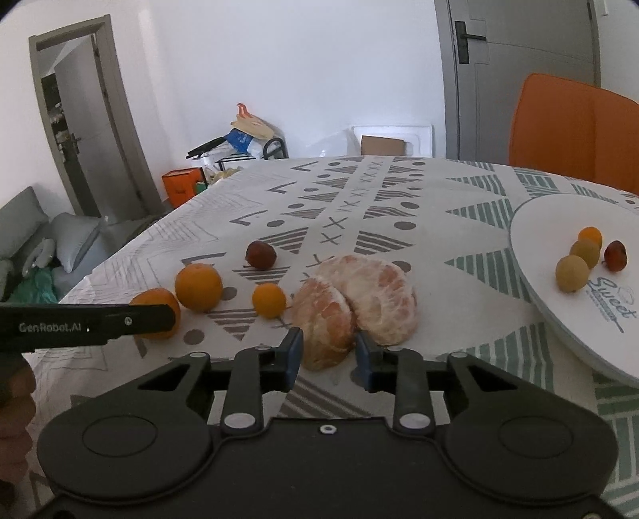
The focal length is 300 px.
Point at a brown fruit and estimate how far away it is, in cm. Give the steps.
Pixel: (260, 254)
Endpoints: (247, 249), (274, 262)
Apparent size = √((274 − 247)² + (262 − 249)²) = 30 px
Physical size ≈ 2.6 cm
Depth = focal length × physical size ÷ apparent size = 300 × 2.6 ÷ 30 = 26.0 cm
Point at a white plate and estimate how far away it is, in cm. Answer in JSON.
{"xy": [555, 218], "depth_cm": 19.8}
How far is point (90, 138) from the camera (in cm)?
204.2
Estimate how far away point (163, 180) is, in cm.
231.1
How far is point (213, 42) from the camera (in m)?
1.522
